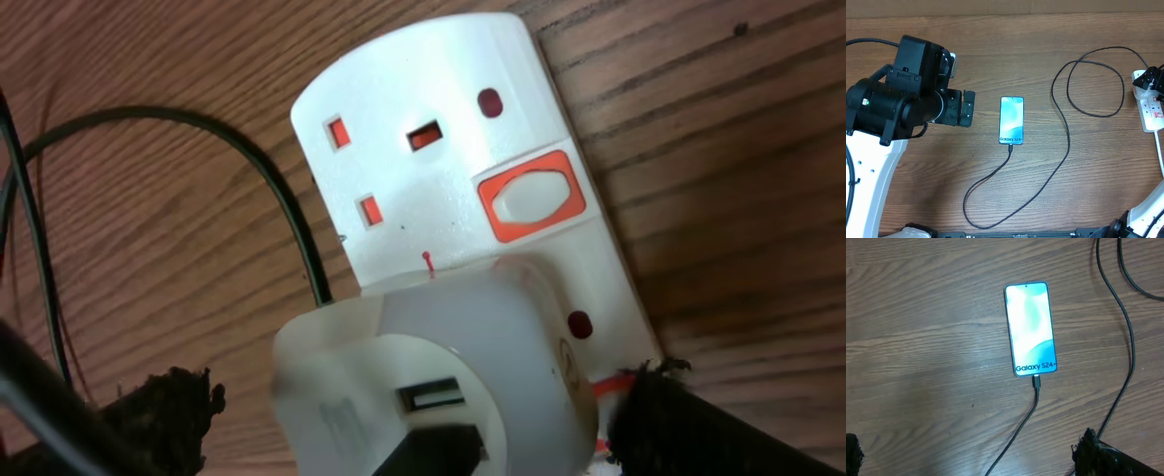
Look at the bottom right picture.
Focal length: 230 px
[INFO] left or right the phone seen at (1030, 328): right
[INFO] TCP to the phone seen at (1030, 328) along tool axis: 0.315 m
